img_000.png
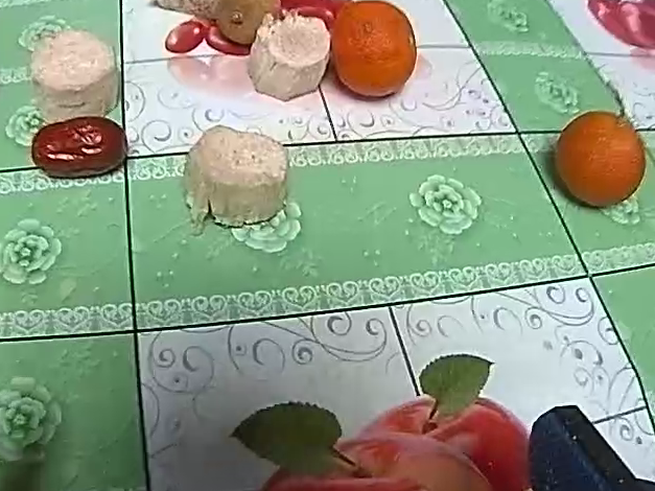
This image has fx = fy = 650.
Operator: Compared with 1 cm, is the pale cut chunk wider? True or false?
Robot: true
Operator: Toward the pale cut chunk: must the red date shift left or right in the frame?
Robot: right
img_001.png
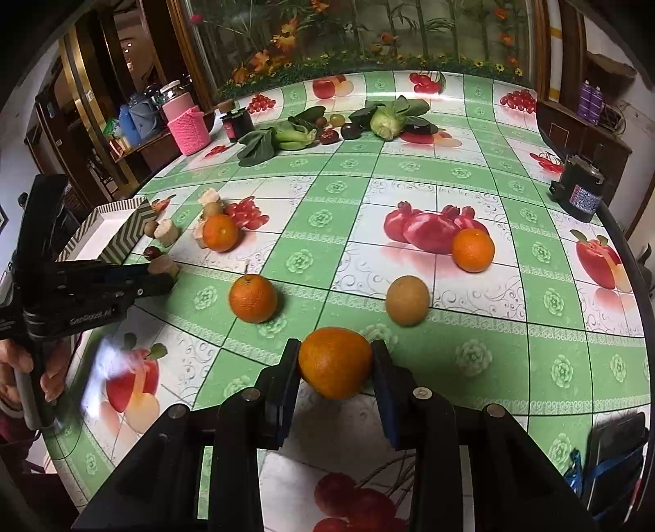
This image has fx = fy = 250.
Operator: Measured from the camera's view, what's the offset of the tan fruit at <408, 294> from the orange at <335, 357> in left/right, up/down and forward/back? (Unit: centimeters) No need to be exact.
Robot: 4 cm right; 2 cm up; 3 cm forward
